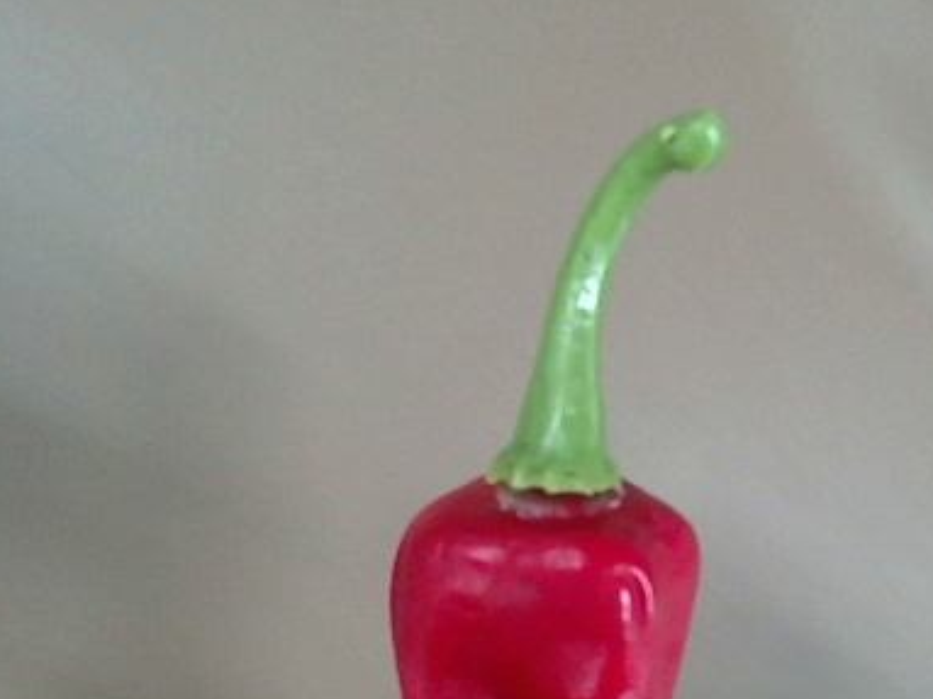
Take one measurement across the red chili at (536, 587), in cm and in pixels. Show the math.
True size ≈ 3.9 cm
Edges: (393, 579), (692, 597)
Size in the image = √((692 - 393)² + (597 - 579)²) = 300 px
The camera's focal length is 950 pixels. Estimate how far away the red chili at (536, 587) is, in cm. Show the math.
Distance = focal length · true size / size in the image = 950 · 3.9 / 300 = 12.3 cm
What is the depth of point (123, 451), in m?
0.281
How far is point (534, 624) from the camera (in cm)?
11.5
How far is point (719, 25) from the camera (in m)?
0.311
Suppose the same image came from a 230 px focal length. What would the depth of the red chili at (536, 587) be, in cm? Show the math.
Distance = focal length · true size / size in the image = 230 · 3.9 / 300 = 3.0 cm
